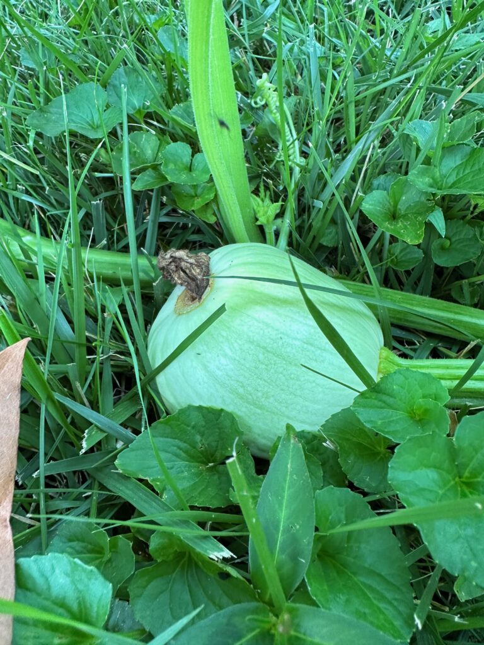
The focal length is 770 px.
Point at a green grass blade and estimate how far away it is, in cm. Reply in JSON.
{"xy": [333, 336], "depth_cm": 29.0}
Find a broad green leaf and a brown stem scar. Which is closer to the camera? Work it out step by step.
Broad green leaf: pixel (285, 517), depth ≈ 25.2 cm
Brown stem scar: pixel (186, 270), depth ≈ 33.6 cm
Compare the depths: 25.2 < 33.6
Answer: broad green leaf
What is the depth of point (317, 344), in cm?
31.7
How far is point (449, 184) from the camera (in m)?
0.345
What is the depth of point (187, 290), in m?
0.340
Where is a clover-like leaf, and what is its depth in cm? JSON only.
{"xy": [358, 567], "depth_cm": 25.8}
